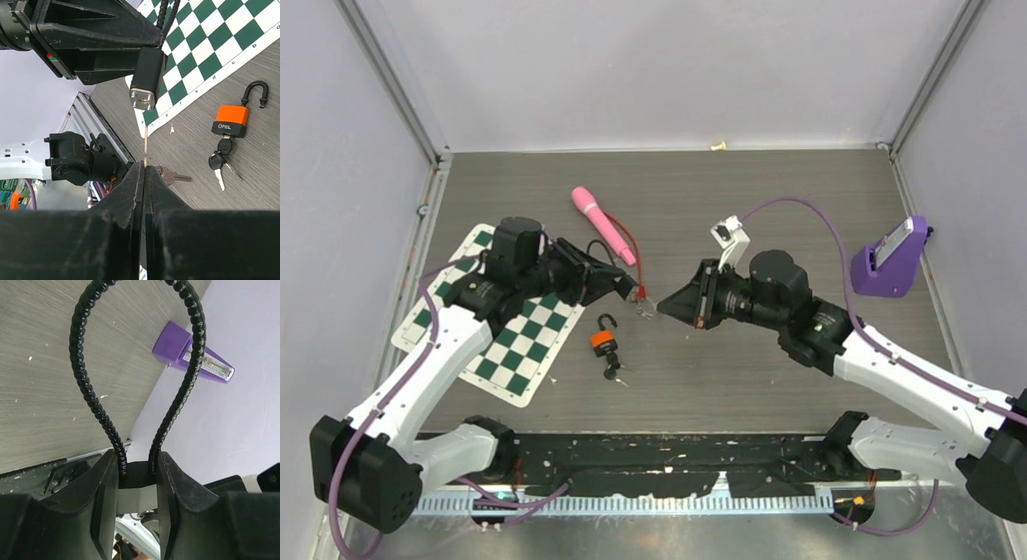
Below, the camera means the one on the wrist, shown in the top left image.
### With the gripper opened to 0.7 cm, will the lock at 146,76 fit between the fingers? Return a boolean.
False

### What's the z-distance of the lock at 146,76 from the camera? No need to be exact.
The estimated depth of the lock at 146,76 from the camera is 0.16 m.

